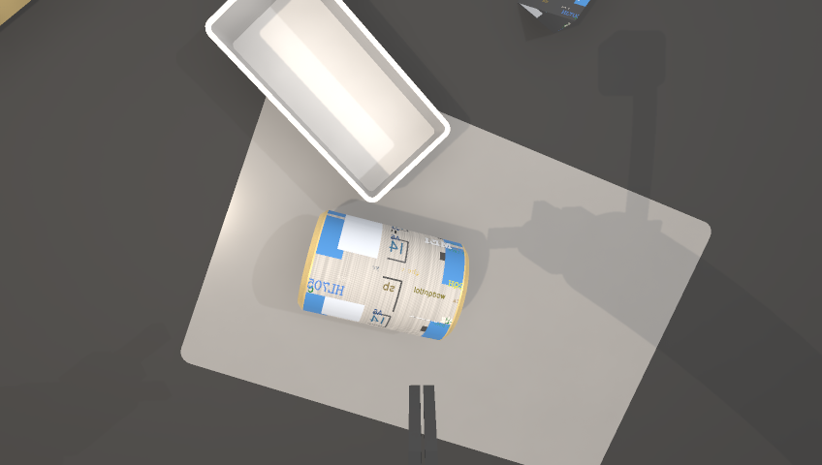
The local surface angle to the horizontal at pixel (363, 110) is 0°.
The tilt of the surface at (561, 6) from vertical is 45°.
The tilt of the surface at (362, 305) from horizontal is 24°.
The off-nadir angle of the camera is 11°.
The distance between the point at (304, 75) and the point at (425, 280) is 0.177 meters.
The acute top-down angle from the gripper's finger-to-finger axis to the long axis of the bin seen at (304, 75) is 49°.
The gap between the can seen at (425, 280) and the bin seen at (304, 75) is 0.015 meters.
